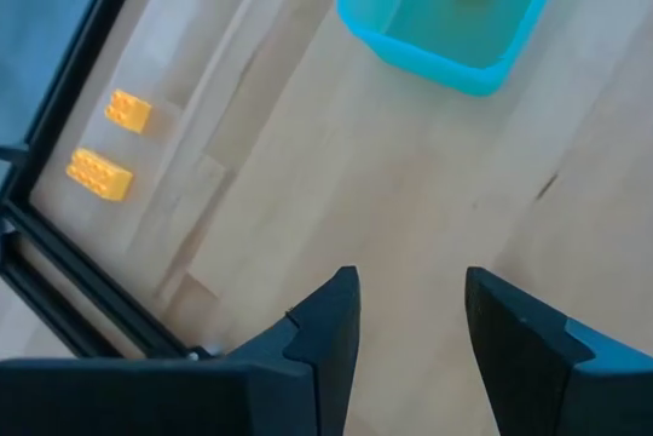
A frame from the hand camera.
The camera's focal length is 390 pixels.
Prompt: How wide must the gripper open to fit around the yellow four-stud block near (92, 170)?
Response: around 35 millimetres

